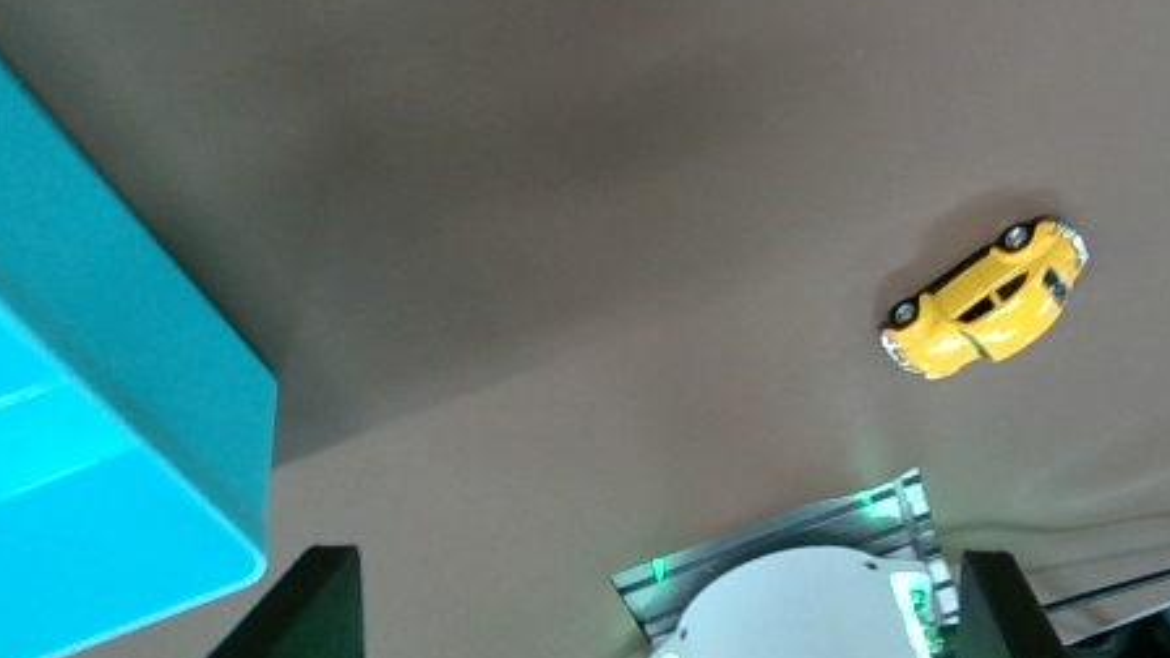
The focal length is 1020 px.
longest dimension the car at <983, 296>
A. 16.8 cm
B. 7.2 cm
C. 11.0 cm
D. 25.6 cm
C.
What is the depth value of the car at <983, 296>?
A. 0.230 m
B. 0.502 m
B.
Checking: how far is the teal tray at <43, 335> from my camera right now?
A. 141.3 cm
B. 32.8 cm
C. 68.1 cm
B.
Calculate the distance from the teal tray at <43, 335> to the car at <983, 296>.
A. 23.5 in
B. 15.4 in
B.
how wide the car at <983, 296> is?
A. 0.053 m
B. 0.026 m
A.
